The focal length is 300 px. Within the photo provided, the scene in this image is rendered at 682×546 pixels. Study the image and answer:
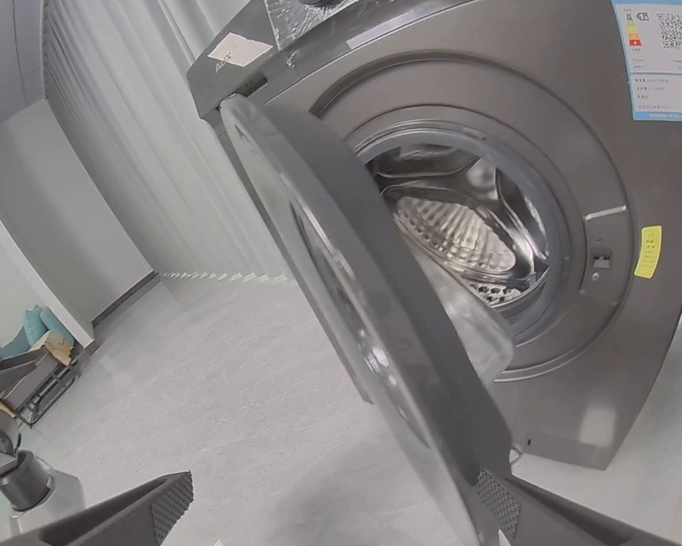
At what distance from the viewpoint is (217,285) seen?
219.1cm

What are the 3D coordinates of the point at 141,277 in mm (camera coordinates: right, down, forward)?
(-2407, -19, 3255)

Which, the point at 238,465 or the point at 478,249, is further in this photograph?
the point at 238,465

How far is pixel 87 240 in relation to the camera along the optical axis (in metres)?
2.735

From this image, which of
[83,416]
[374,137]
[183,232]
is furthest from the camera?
[183,232]

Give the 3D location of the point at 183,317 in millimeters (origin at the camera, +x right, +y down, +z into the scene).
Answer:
(-1094, 284, 1938)

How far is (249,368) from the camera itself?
1143mm

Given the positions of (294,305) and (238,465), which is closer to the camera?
(238,465)

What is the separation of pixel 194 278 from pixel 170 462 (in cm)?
204.9

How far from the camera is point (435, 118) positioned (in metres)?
0.284

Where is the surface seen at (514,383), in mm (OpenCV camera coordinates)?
(273, 162, 413)

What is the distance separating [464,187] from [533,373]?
1.244 ft

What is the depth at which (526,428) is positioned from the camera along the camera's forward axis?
44.7 cm

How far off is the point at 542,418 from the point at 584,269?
292mm

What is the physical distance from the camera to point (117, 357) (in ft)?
6.145

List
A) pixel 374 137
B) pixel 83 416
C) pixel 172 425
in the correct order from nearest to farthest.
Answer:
1. pixel 374 137
2. pixel 172 425
3. pixel 83 416

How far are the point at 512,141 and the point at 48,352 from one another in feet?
9.162

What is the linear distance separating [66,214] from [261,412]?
3328mm

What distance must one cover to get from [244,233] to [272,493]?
4.489 feet

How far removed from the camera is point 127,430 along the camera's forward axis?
3.516 feet

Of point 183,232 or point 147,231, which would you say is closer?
point 183,232

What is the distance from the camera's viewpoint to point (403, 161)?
64.7 cm

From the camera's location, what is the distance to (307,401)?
87.7 cm
